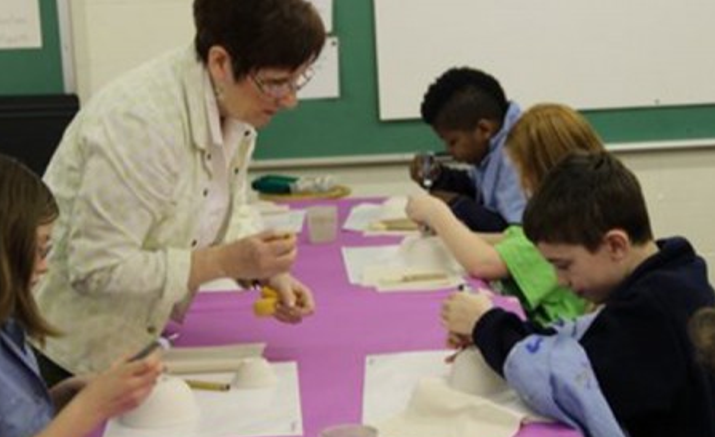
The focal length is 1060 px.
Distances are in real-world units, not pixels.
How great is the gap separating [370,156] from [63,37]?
4.62 feet

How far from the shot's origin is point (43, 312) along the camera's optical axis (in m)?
2.07

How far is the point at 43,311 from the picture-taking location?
207 cm

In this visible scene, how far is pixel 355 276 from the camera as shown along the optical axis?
2.73 metres

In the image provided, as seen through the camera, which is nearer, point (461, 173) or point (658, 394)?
point (658, 394)

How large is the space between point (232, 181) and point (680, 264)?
3.16 feet

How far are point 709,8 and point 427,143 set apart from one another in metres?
1.32

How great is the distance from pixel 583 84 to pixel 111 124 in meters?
2.94

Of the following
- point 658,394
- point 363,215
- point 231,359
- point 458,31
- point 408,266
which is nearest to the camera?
point 658,394

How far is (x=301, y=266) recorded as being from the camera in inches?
114

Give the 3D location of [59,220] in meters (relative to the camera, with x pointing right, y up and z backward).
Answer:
(-0.56, 0.00, -2.03)

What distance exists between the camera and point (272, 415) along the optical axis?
1.75 m

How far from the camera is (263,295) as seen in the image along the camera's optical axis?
2.28 metres

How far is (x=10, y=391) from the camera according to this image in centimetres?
167

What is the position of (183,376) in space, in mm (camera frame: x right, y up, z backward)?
(-318, -290, -1962)

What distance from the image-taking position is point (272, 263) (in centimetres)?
198

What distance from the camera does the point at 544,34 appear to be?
448 cm

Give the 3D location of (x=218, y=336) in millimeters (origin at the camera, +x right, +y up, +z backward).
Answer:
(-294, -251, -2268)

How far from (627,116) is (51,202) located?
3.26 metres

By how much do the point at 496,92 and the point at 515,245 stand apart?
1.07 metres

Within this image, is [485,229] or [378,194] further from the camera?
[378,194]

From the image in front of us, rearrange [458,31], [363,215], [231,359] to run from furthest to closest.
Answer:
1. [458,31]
2. [363,215]
3. [231,359]

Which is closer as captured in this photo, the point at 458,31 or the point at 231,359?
the point at 231,359
